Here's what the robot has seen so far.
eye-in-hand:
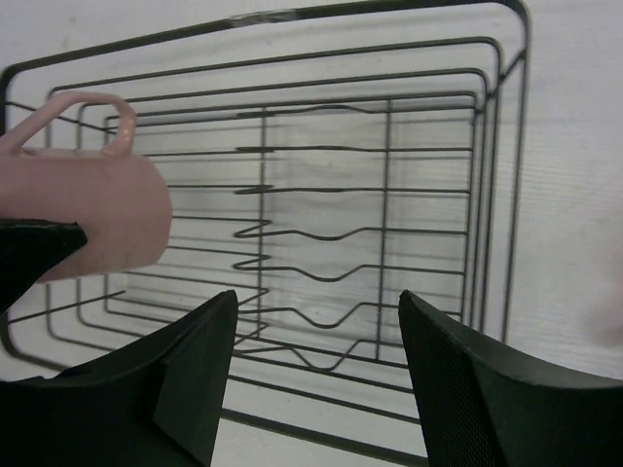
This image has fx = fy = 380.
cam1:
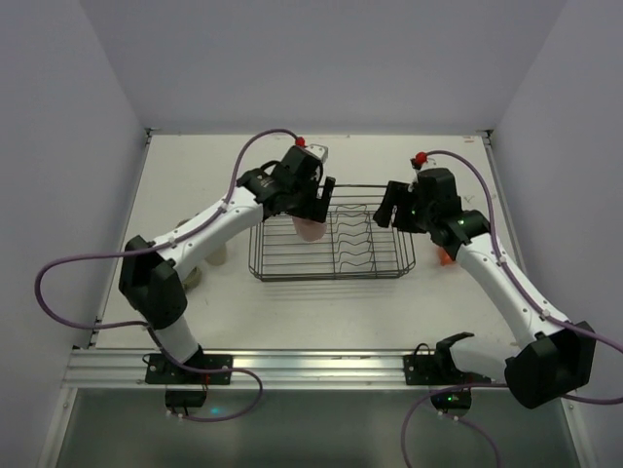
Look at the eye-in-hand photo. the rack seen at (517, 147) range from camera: 27.5 centimetres
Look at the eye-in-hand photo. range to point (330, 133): 32.7 centimetres
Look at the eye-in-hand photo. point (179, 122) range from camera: 38.7 centimetres
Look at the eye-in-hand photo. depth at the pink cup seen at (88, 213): 21.0 centimetres
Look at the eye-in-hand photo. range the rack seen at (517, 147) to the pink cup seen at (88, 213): 28.4 centimetres
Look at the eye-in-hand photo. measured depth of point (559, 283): 27.1 centimetres
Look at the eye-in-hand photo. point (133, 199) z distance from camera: 23.1 centimetres
